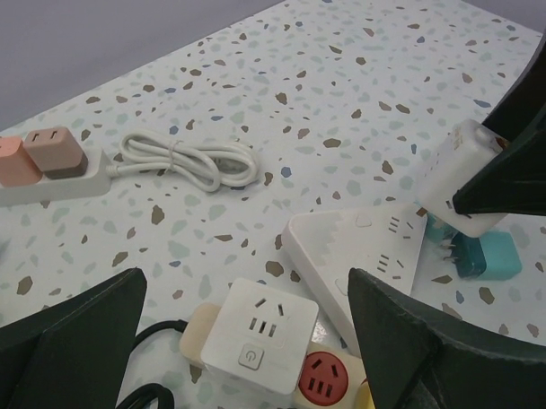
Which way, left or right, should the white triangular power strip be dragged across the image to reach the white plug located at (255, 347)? Left.
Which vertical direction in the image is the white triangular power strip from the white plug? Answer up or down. Up.
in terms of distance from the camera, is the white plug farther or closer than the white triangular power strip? Closer.
